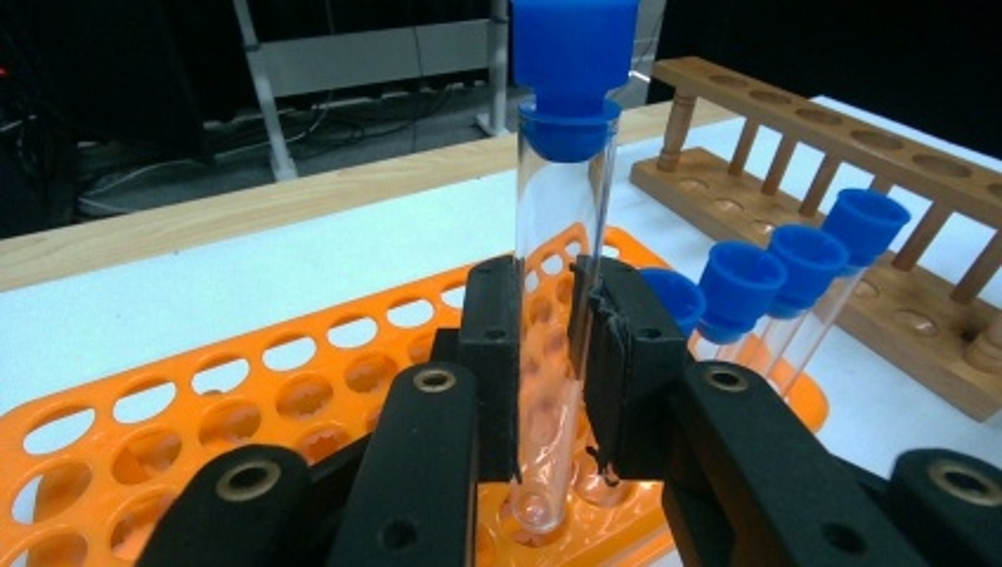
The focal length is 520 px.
Input: How long is the blue cap located at [743, 279], measured along its longest visible side? A rough figure will do. Reply in plain English.
Output: It's 0.02 m long.
Input: Does the blue cap located at [743, 279] surpass 0.024 m in width?
Output: no
